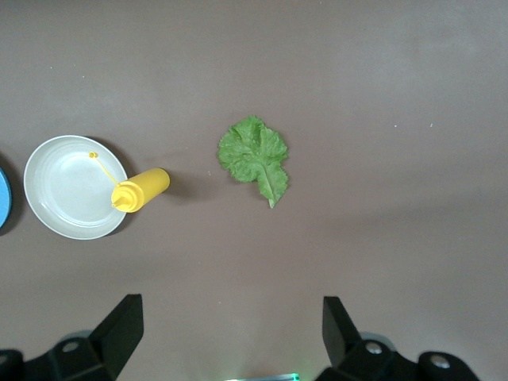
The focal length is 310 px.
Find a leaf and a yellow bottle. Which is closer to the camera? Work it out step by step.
Leaf: at (252, 151), depth ≈ 55.7 cm
Yellow bottle: at (132, 194), depth ≈ 43.9 cm
Comparison: 43.9 < 55.7
Closer: yellow bottle
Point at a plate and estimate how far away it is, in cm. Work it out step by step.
Pixel: (67, 186)
Edge pixels: (72, 238), (77, 136)
Span in the image = √((77 − 72)² + (238 − 136)²) = 102 px
Real span ≈ 19.9 cm
Distance = focal length × real span / span in the image = 310 × 19.9 / 102 = 60.5 cm
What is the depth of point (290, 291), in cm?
63.1
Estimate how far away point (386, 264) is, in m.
0.614
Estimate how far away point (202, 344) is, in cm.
66.3
